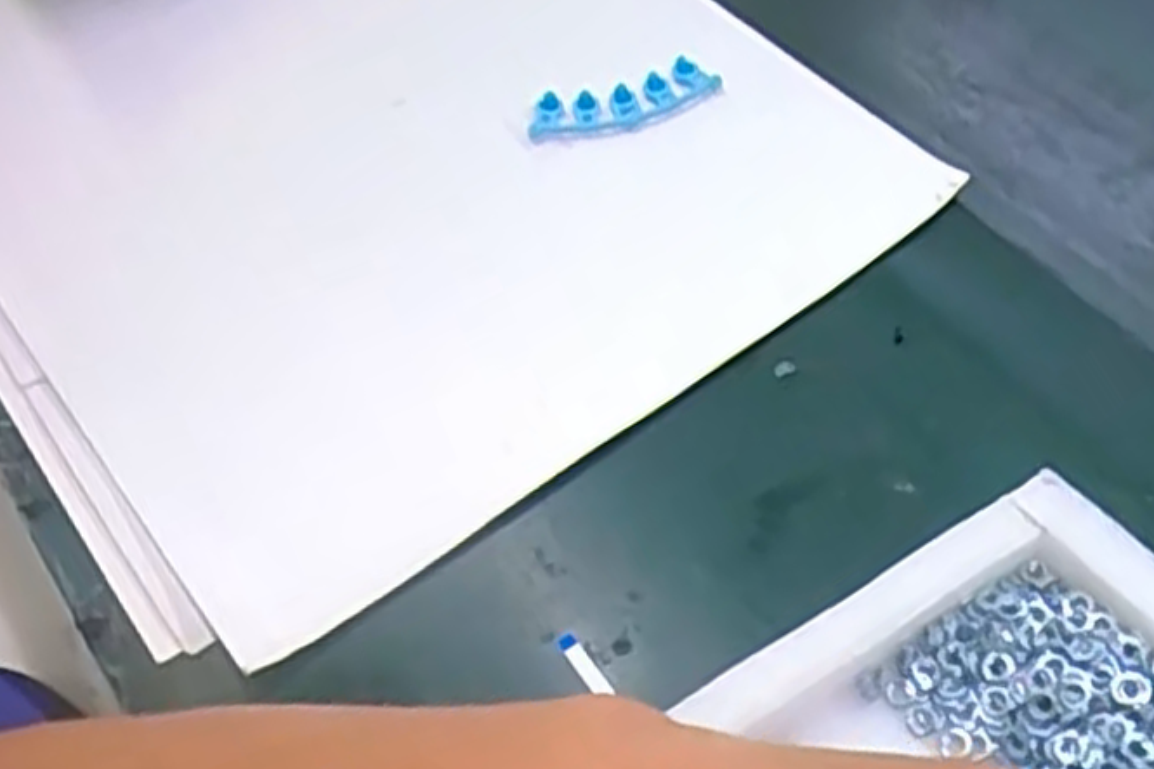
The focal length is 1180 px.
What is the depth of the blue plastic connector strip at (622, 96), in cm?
59.5
